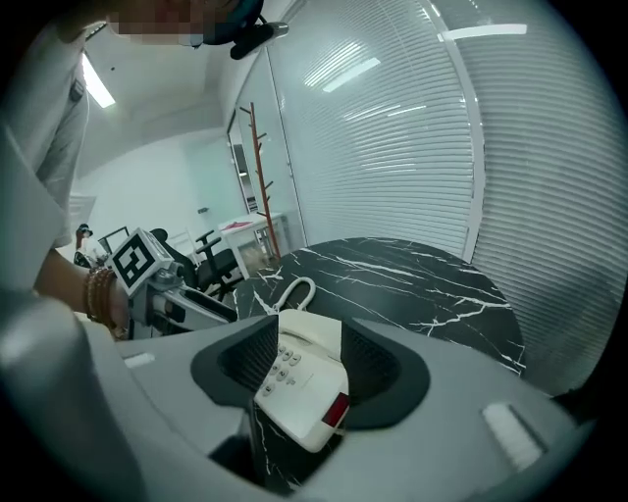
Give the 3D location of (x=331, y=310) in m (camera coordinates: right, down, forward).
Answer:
(0.041, 0.147, 0.337)

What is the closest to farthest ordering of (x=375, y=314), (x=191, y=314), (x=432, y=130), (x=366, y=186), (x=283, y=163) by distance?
(x=191, y=314), (x=375, y=314), (x=432, y=130), (x=366, y=186), (x=283, y=163)

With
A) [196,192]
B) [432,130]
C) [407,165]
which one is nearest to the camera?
[432,130]

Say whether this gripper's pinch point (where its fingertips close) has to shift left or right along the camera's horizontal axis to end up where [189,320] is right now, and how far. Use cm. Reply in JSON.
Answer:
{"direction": "left", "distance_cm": 14.0}

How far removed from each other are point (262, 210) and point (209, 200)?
1.307m

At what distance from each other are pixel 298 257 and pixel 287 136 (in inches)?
36.39

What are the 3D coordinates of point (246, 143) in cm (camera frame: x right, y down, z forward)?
(-85.4, -133.9, 156.2)

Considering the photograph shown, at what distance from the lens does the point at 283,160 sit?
108.4 centimetres

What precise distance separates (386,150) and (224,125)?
313.3 centimetres

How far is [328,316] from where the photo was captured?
32.2cm

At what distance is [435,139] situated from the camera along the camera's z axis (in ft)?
1.164

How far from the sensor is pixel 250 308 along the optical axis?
1.273ft

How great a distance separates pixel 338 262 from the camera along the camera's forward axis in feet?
1.728

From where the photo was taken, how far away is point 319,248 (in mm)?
663

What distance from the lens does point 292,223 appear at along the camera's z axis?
1.339m

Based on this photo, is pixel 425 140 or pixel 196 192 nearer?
pixel 425 140

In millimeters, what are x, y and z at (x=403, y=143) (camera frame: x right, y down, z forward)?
(343, -403, 446)

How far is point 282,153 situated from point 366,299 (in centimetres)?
120.4

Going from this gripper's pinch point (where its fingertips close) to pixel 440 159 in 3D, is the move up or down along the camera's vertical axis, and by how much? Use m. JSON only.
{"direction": "up", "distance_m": 0.362}

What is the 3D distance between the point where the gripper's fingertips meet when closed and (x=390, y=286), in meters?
0.334

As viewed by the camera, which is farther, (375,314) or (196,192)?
(196,192)

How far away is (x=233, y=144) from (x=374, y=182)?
293.3 cm

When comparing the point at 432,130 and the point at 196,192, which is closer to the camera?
the point at 432,130

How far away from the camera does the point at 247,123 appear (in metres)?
1.358

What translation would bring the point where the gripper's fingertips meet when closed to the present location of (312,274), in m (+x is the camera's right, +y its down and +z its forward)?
(0.002, 0.032, 0.384)

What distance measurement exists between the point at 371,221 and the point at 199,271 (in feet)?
5.579

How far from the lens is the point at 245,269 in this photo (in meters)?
1.303
